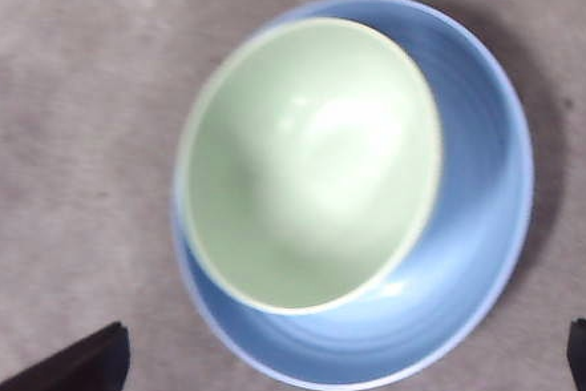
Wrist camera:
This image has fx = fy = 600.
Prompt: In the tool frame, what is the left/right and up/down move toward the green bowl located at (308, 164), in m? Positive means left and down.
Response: 0.022, 0.031

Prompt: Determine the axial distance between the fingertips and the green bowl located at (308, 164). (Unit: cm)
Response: 21.2

